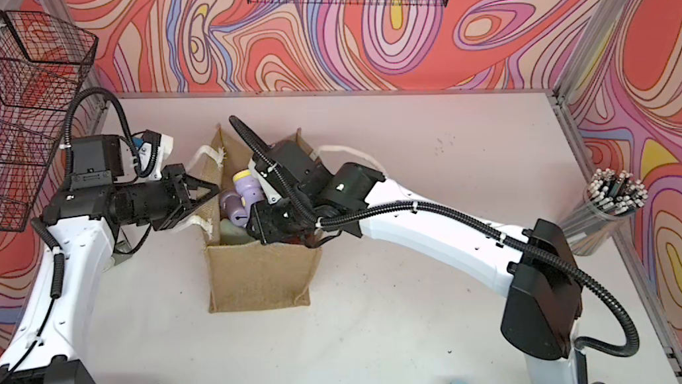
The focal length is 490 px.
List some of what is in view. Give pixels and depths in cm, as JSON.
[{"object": "cup of pens", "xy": [610, 199], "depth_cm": 82.3}, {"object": "small green white device", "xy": [118, 257], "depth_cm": 92.8}]
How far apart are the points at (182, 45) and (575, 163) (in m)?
0.950
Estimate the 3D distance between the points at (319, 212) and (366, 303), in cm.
38.4
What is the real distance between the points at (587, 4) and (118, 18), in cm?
104.6
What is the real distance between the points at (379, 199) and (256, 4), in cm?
65.8
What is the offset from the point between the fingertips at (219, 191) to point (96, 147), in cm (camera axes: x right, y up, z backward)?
-13.2, 7.2, 15.3
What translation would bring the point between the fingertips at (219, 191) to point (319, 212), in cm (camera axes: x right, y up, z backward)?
15.7, -0.7, 19.5
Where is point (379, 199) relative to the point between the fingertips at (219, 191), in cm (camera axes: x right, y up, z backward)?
22.8, 1.2, 21.6
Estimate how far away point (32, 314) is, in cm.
45.2
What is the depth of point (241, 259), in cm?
72.4
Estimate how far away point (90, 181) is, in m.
0.627
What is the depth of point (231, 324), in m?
0.876
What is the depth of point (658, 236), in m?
0.939
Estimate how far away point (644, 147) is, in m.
0.971
